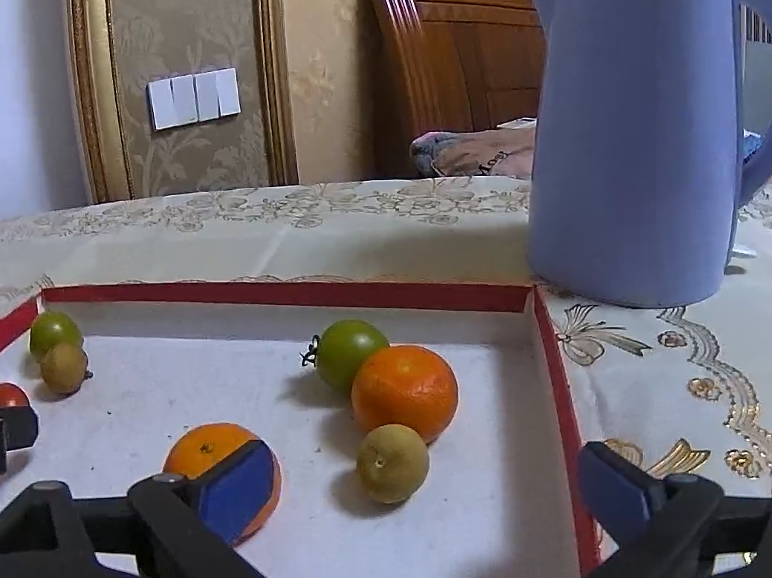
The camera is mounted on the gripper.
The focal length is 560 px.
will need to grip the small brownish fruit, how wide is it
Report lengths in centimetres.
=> Roughly 2.6 centimetres.
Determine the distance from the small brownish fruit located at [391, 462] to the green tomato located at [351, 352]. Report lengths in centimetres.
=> About 6.8 centimetres apart.
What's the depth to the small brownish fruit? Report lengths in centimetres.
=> The camera is 18.8 centimetres from the small brownish fruit.
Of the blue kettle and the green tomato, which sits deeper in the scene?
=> The blue kettle is more distant.
